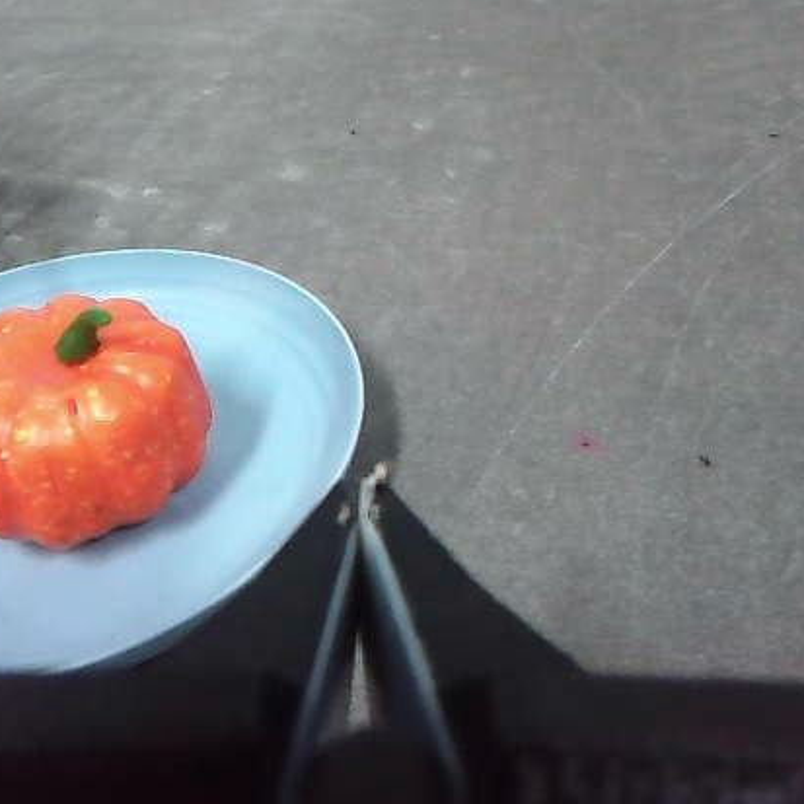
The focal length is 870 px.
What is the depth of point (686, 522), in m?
0.266
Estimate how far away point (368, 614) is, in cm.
10.9
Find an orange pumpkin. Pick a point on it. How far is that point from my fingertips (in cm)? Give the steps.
Where the fingertips would meet: at (359, 503), depth: about 13.4 cm
Orange pumpkin: at (69, 415), depth: about 24.2 cm
Ahead = object depth - fingertip depth = 24.2 - 13.4 = 10.8 cm
Right of the fingertips: about -8.0 cm
Down from the fingertips: about -0.3 cm
Distance = sqrt(ahead^2 + right^2 + down^2) = sqrt(10.8^2 + (-8.0)^2 + (-0.3)^2) = 13.4 cm
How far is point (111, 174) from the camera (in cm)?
48.2
